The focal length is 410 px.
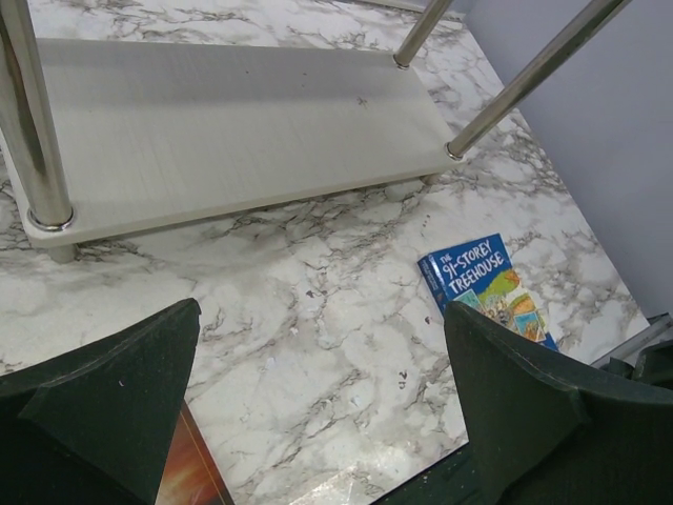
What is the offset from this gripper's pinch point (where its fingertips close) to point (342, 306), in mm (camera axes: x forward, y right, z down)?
(309, 9, 36)

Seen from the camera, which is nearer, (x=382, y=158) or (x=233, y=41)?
(x=382, y=158)

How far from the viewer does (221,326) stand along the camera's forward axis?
0.393 metres

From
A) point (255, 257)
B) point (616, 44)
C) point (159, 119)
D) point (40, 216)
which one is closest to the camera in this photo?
point (40, 216)

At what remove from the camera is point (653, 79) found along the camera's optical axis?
2.175 feet

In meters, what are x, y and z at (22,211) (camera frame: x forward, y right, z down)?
(0.300, -0.234, -0.034)

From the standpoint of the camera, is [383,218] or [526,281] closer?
[383,218]

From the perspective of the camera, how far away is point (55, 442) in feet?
0.241

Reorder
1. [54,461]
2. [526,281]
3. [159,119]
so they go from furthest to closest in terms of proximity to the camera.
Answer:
1. [526,281]
2. [159,119]
3. [54,461]

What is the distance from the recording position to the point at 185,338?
0.442ft

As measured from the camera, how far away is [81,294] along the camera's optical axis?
0.353m

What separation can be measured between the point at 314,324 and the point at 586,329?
1.464ft

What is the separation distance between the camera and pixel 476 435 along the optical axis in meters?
0.115

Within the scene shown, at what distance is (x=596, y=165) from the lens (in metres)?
0.756

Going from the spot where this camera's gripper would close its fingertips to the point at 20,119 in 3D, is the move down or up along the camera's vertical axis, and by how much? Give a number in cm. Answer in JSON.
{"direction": "up", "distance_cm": 9.2}

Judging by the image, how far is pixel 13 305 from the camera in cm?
32.8

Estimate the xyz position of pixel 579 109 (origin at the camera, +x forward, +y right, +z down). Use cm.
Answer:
(76.3, 44.9, -27.6)

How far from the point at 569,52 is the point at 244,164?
344mm

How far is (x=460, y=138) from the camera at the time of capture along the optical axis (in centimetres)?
53.5

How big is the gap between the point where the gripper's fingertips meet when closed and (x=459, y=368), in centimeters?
5.1

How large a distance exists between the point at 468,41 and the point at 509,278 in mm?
577

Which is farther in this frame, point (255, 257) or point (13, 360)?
point (255, 257)

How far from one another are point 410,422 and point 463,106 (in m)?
0.562

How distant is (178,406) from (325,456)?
291 mm

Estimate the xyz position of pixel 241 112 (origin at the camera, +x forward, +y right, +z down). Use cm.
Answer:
(42.9, -10.3, -15.2)

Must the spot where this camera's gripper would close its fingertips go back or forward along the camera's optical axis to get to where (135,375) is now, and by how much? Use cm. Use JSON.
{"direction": "back", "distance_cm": 4.8}

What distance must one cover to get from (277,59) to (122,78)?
7.03 inches
